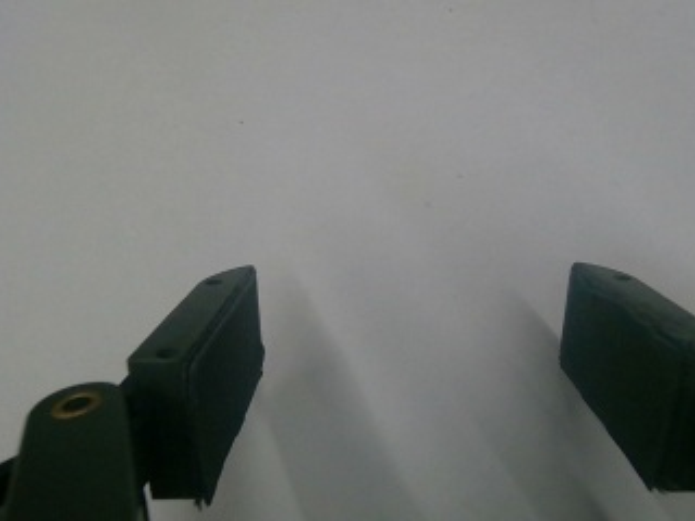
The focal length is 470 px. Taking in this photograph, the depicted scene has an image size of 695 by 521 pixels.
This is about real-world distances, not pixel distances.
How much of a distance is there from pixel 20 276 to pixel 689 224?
7.21 inches

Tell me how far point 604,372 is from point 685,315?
15 millimetres

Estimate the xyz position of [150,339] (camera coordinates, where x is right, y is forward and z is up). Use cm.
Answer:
(-2.8, 6.9, -1.1)

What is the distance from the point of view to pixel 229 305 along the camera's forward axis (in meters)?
0.080

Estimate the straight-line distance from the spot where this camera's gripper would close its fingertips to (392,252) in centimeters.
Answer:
1.6

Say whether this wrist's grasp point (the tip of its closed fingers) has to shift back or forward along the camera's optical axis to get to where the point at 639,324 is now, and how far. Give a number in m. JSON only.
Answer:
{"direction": "back", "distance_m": 0.045}

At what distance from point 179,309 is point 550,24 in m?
0.155

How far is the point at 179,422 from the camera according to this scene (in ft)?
0.213

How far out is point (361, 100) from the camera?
154mm

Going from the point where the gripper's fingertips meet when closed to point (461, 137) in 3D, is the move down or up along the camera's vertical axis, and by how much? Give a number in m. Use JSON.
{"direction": "up", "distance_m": 0.043}

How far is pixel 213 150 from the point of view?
0.153 meters

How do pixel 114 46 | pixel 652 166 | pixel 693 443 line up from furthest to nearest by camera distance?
pixel 114 46 > pixel 652 166 > pixel 693 443

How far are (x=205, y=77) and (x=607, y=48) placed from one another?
138mm

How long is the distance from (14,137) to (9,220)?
3.8 centimetres

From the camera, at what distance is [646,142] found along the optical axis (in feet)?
0.425

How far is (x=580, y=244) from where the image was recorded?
11.7cm

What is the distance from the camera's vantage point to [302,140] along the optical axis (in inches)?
5.88

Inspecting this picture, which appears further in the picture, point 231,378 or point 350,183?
point 350,183

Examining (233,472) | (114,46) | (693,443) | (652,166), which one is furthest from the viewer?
(114,46)

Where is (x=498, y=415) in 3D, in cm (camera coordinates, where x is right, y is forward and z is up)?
(3.3, 10.1, -3.4)

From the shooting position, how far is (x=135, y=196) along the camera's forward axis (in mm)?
148

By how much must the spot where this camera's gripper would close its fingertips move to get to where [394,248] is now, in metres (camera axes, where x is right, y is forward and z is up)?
(-0.002, 0.014, 0.010)

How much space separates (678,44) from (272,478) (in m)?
0.175

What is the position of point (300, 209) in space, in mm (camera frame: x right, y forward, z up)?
(-13, 136, 15)

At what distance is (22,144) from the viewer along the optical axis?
0.168 meters

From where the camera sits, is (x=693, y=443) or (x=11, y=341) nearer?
(x=693, y=443)

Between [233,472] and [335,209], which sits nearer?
[233,472]
